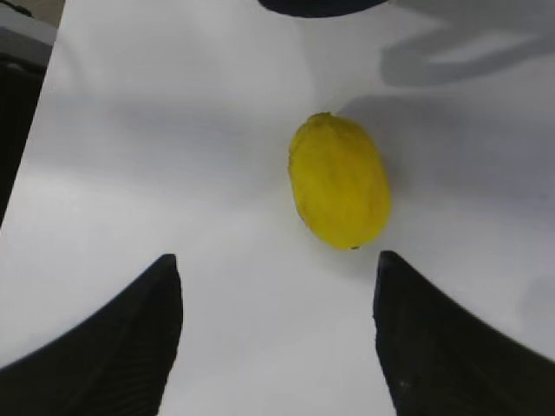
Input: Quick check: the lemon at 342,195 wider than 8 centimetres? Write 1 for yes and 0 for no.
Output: 0
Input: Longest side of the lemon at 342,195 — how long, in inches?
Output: 2.8 inches.
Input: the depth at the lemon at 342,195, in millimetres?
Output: 200 millimetres.
